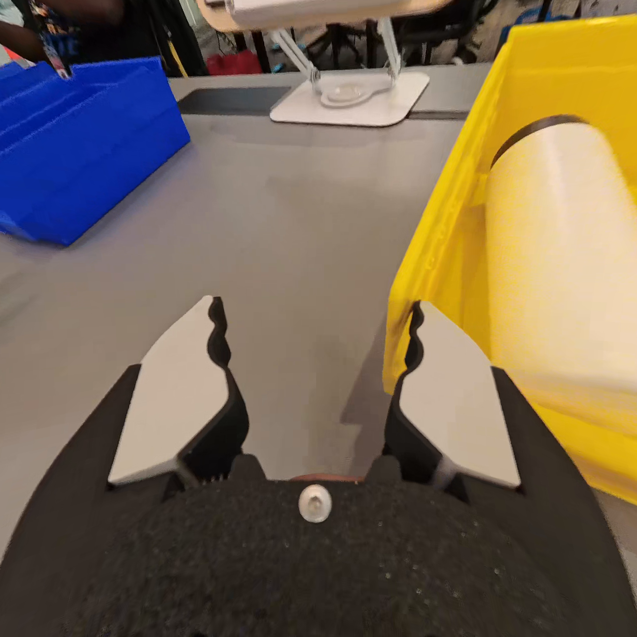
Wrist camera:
For this image, determine the depth of the spot at pixel (441, 27). Report lengths in cm. No need to be exact. Spell it out.
=> One hundred twenty-one centimetres.
i need the depth for the spot at pixel (121, 12)
Report lengths in cm. No need to be exact. Spell it out.
=> Eighty-six centimetres.
Tell which is farther away: the spot at pixel (45, 74) or the spot at pixel (84, 299).
=> The spot at pixel (45, 74).
Need depth of the spot at pixel (182, 42) from the camera. Report lengths in cm. No need to be exact. Spell it out.
=> One hundred ten centimetres.
Which would the camera see as farther away: the spot at pixel (14, 31) or the spot at pixel (574, 383)?
=> The spot at pixel (14, 31).
